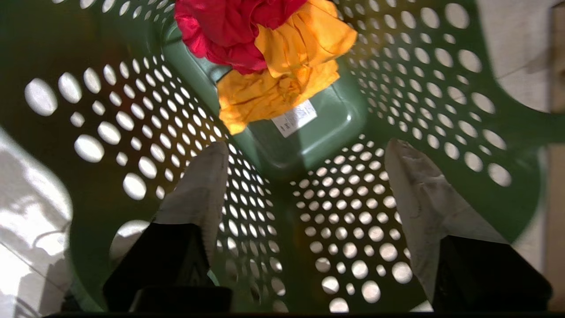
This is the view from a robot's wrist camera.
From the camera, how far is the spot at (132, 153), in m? 0.250
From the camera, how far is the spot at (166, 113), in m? 0.334
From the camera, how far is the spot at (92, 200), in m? 0.191
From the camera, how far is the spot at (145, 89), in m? 0.314
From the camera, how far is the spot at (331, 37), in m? 0.362
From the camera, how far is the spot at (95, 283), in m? 0.157
